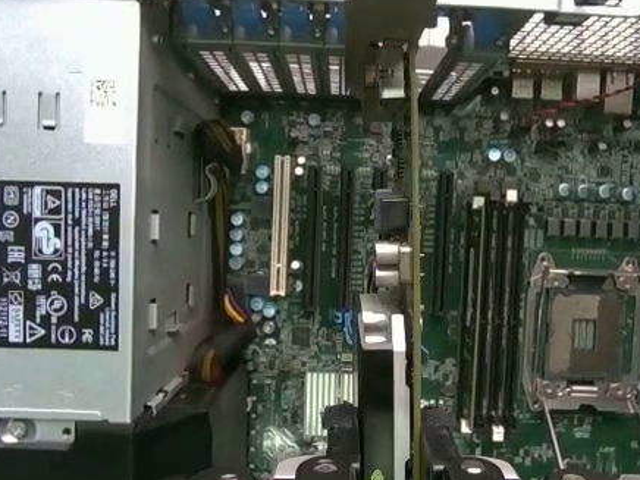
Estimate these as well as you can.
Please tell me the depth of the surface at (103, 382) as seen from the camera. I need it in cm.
22.8 centimeters

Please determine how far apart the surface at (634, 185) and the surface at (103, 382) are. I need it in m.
0.329 meters

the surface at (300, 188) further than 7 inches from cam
yep

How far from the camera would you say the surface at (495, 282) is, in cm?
36.3 centimeters

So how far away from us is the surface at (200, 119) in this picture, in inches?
12.6 inches

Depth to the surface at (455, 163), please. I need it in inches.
14.3 inches

